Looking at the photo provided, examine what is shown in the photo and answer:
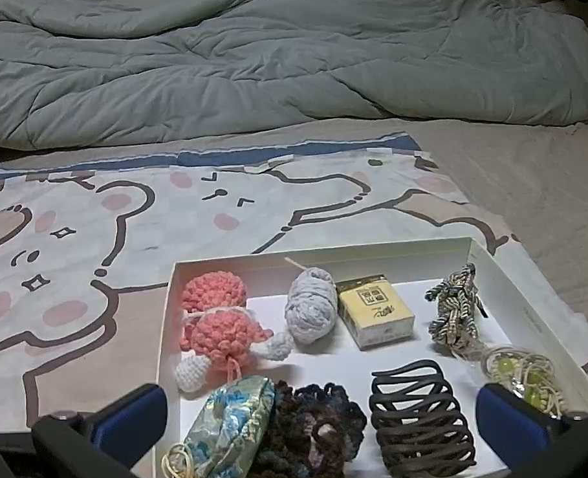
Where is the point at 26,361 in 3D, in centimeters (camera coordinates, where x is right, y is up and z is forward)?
(-25.8, -11.3, 39.9)

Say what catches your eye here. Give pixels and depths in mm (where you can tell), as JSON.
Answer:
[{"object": "pink crochet toy", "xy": [218, 325], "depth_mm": 380}, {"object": "braided cord", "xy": [455, 315]}, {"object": "dark scrunchie", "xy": [309, 444], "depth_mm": 285}, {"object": "blue pouch", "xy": [228, 431], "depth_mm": 267}, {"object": "small yellow box", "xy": [375, 319], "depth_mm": 418}, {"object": "grey yarn ball", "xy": [312, 308], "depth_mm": 413}]

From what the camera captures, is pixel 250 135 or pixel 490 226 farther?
pixel 250 135

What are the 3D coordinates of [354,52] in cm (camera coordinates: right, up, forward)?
(12.4, 40.2, 97.4)

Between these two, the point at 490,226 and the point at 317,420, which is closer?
the point at 317,420

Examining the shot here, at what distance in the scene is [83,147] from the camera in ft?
2.833

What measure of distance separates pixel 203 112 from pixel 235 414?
72.7 centimetres

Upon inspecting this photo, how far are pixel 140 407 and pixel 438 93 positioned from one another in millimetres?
995

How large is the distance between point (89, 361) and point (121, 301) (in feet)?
0.292

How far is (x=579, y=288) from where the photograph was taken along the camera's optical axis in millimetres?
524

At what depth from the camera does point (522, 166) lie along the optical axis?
0.809m

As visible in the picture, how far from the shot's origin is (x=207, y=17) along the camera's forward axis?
3.751 feet

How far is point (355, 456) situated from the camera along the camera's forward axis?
294 millimetres

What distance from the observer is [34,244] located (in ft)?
1.849

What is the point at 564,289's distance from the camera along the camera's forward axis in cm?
52.4

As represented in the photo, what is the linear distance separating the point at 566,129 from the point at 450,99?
0.990 ft

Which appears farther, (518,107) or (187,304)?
(518,107)

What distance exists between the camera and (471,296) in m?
0.418
